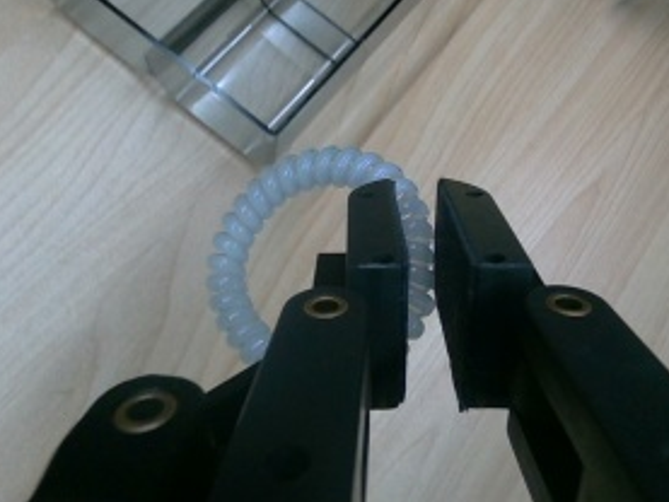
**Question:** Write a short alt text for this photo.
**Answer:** A black robotic gripper reaches around a translucent coiled ring on a light wood-grain surface.

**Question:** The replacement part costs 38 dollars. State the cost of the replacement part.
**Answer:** The replacement part costs 38 dollars.

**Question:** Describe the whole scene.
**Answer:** Two black gripper jaws point into the view, with one side of a pale, translucent coiled ring between them. The surface below has a light wood grain. Part of a clear container with dark lines along its edges and dividers is visible at the top.

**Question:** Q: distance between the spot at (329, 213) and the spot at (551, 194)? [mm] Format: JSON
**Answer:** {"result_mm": 108}

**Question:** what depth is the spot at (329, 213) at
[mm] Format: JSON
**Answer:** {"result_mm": 226}

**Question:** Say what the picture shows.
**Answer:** The picture shows a black gripper with its open jaws on either side of part of a clear, spiral-shaped ring, above a light wood-grain surface.

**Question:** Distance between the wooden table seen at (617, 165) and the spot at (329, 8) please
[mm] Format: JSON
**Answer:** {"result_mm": 160}

